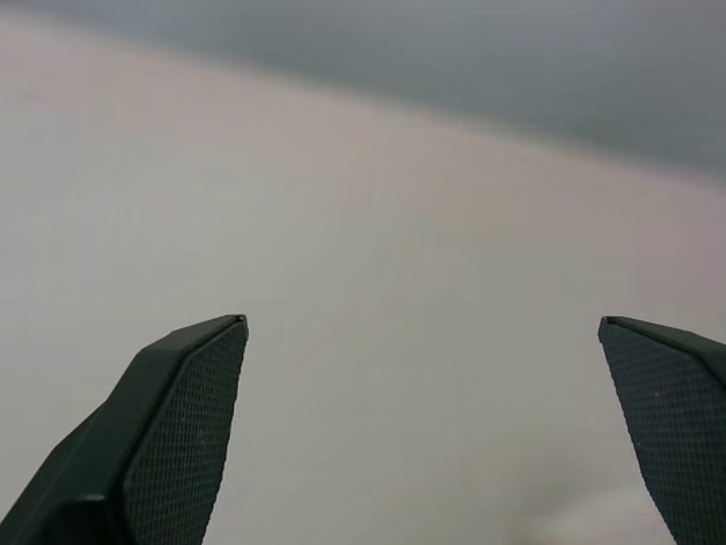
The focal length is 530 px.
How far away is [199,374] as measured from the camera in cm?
7.8

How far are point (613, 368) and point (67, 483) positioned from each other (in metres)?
0.09

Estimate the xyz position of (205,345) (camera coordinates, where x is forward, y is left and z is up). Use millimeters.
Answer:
(82, 24, -11)

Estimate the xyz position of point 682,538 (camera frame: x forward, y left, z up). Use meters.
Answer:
(0.076, -0.046, -0.039)

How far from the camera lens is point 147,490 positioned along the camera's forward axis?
6.0 centimetres

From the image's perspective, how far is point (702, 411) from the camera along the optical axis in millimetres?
72

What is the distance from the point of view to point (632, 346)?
0.294ft

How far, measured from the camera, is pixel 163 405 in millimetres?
66

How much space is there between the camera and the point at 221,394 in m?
0.09

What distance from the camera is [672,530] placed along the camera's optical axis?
0.08 m

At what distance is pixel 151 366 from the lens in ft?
0.24

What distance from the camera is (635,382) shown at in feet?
0.29

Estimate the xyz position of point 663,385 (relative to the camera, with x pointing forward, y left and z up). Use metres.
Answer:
(0.081, -0.046, -0.017)
